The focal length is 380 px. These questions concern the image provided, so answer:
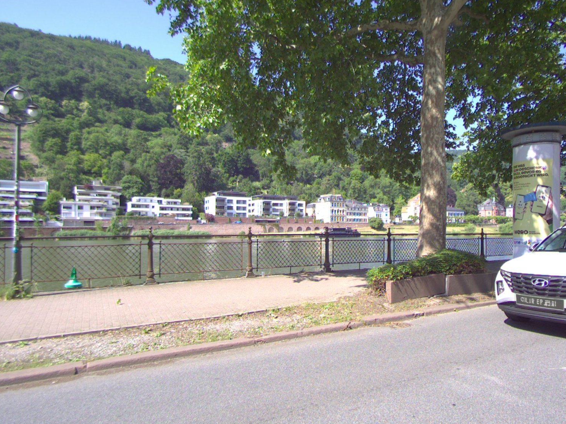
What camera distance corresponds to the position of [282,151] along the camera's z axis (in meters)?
10.3

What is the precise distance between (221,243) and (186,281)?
4.53 ft

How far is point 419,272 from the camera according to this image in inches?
292

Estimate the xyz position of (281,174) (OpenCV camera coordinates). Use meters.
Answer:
(-0.02, -0.96, 9.94)

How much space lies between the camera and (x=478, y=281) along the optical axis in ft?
26.9

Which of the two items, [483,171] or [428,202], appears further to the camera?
[483,171]

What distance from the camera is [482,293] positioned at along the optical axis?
7.86 metres

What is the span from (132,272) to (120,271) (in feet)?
0.85

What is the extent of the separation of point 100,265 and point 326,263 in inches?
235

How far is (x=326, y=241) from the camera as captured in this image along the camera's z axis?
11380 millimetres

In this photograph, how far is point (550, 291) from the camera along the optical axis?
5.48 meters

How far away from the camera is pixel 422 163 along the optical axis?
8827 millimetres

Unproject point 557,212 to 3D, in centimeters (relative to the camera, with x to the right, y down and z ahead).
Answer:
(776, 1, 1021)

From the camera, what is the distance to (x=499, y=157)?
17937 mm

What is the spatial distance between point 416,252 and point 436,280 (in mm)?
1351

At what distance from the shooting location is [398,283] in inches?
280

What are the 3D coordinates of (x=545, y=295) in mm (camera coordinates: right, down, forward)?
(3908, 1195, 5378)

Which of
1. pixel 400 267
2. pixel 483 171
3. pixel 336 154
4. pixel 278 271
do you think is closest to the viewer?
pixel 400 267

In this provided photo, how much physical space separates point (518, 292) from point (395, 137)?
39.5ft

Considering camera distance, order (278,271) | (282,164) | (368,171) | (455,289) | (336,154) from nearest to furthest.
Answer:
(455,289), (282,164), (278,271), (336,154), (368,171)

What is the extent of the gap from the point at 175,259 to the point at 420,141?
650 centimetres

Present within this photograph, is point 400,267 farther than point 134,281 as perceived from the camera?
No

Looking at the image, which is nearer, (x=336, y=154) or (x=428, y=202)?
(x=428, y=202)
